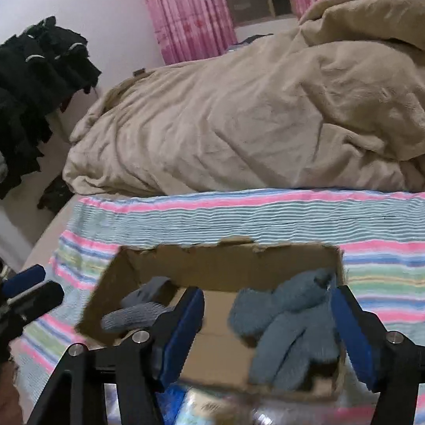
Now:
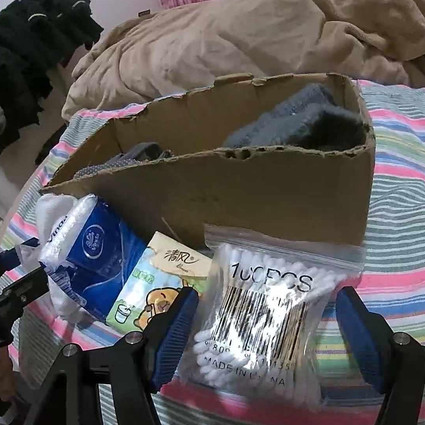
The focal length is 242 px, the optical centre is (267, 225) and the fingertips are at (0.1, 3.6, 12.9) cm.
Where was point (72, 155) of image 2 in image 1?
[94, 293]
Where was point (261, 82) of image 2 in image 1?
[261, 248]
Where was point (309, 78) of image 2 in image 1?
[306, 250]
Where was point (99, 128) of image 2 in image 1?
[112, 256]
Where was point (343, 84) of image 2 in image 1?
[336, 255]
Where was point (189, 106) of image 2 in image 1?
[196, 256]
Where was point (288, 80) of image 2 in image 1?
[286, 248]
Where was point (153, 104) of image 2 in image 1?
[163, 247]
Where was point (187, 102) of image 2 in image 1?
[194, 253]
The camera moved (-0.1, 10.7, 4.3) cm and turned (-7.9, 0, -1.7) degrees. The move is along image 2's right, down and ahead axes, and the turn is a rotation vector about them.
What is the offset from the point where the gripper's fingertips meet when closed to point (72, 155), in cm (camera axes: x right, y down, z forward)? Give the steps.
Same point in image 1: (94, 293)
Lens distortion: too large to triangulate
Depth by eye ~ 17.2 cm
Right of the camera ~ -19.2 cm
Down from the camera ~ -6.9 cm
Offset = (right, down, depth) - fingertips = (-19.2, -6.9, 17.2) - (0.1, 3.6, 12.9) = (-19.3, -10.5, 4.3) cm
Between the fingers? no
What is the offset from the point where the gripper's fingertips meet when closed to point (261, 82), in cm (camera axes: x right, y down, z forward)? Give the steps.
Same point in image 1: (261, 248)
Lens distortion: too large to triangulate
Depth by eye ~ 17.1 cm
Right of the camera ~ -0.5 cm
Down from the camera ~ -11.6 cm
Offset = (right, down, depth) - fingertips = (-0.5, -11.6, 17.1) - (0.1, 3.6, 12.9) = (-0.6, -15.2, 4.2) cm
Between the fingers? no
